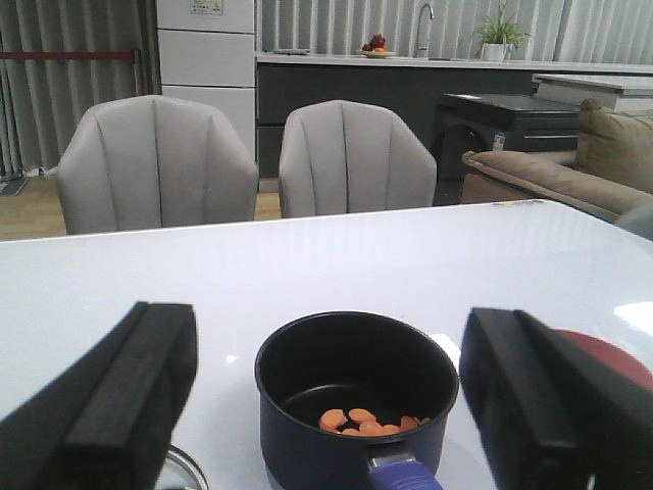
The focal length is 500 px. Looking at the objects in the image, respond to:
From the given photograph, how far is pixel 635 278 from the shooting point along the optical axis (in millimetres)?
813

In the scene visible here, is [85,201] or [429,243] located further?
[85,201]

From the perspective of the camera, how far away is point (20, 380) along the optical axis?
514mm

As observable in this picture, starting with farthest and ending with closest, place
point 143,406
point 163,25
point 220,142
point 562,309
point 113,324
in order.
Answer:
1. point 163,25
2. point 220,142
3. point 562,309
4. point 113,324
5. point 143,406

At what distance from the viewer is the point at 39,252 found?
78.5 centimetres

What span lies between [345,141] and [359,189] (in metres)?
0.145

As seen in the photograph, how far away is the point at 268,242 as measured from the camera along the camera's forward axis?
870mm

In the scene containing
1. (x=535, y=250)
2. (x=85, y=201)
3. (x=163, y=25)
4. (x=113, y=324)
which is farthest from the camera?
(x=163, y=25)

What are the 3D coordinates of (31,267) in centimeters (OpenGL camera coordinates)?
(-43.3, -6.7, -73.8)

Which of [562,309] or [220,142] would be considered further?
[220,142]

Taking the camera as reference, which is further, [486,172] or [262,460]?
[486,172]

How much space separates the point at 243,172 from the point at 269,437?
3.111ft

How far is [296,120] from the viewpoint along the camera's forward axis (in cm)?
138.0

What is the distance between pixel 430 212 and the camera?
41.73 inches

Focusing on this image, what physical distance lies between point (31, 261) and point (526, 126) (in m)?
1.785

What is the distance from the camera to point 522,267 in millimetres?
826

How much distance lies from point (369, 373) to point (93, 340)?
32.4cm

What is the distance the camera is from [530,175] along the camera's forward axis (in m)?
1.696

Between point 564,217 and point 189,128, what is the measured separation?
929 millimetres

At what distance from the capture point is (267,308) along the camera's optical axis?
26.27 inches

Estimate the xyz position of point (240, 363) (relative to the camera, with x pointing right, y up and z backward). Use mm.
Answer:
(-95, -155, -550)

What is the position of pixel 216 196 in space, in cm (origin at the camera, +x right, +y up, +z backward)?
(-29.0, 6.8, -131.4)

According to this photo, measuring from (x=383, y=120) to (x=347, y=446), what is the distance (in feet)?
3.978
